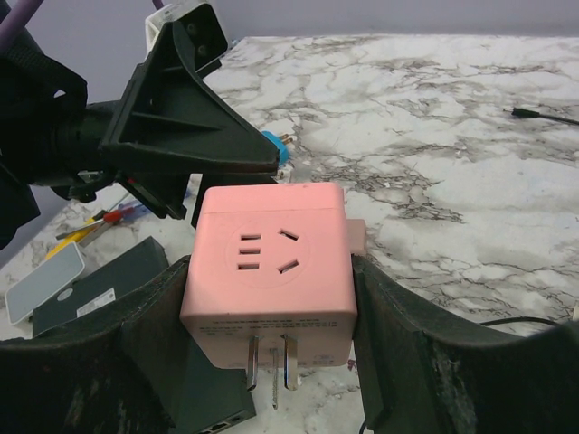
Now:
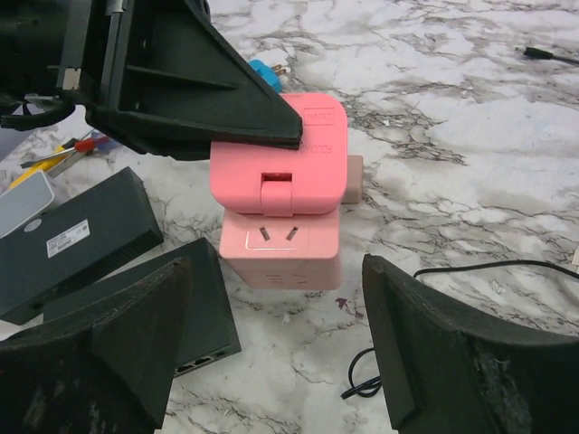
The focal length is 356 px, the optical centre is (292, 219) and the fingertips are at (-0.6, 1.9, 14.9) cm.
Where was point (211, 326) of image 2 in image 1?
[226, 391]
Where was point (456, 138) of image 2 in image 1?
[453, 197]
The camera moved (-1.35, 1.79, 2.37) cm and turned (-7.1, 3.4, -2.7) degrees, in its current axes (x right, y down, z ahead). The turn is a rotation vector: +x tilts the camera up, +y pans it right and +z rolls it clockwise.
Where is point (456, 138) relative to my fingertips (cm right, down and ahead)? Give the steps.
Match in image 1: (453, 197)
Lens distortion: small
With the camera's turn undone = (453, 197) rotated by (7.1, -3.4, 2.7) degrees = (432, 160)
Shift in x = 432 − 456 = -24 px
Pixels from centre = 432 − 292 = 140 px
Depth = (focal length × move right − pixels from centre × move ahead) ÷ shift = (356 × (-1.35) − 140 × 2.37) ÷ (-24) = (-480.6 − 331.8) ÷ (-24) = -812.4 ÷ (-24) = 33.9 cm
Right of the camera ≈ 15.8 cm
Down from the camera ≈ -7.8 cm
From the fingertips = (right, down, depth) − fingertips = (15.8, -7.8, 33.9) − (-0.6, 1.9, 14.9) = (16.4, -9.7, 19.0) cm
Between the fingers? no
